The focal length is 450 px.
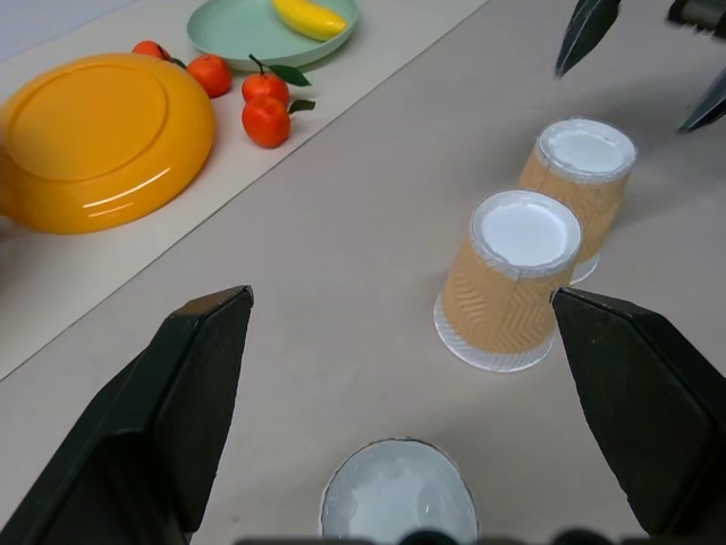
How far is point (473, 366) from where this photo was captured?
256 millimetres

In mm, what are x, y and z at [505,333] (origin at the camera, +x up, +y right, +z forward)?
(-30, 75, 230)

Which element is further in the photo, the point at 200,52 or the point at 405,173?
the point at 200,52

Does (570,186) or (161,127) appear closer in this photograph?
(570,186)

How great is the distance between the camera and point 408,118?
1.320 ft

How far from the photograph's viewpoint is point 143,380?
0.209 feet

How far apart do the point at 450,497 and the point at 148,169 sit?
1.030ft

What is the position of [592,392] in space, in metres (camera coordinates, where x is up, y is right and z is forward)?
(-0.023, 0.045, 0.086)

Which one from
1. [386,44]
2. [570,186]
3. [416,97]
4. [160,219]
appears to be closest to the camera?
[570,186]

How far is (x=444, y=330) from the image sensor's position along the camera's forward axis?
0.267 metres

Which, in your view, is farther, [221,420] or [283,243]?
[283,243]

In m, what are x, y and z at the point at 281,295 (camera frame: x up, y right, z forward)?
(-0.014, -0.052, 0.294)

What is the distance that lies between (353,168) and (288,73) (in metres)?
0.119

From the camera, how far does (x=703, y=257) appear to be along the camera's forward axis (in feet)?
0.952

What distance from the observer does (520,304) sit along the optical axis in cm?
21.2

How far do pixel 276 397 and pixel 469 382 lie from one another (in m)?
0.109

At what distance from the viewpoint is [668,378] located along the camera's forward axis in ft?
0.213

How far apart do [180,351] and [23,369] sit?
27.5 centimetres

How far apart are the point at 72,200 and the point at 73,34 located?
13.82 inches

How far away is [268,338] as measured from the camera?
0.275 metres

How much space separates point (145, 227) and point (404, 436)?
0.245 metres

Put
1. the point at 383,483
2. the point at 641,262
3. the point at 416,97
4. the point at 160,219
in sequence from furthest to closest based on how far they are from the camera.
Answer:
the point at 416,97 > the point at 160,219 > the point at 641,262 > the point at 383,483

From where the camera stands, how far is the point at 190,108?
36.9 cm
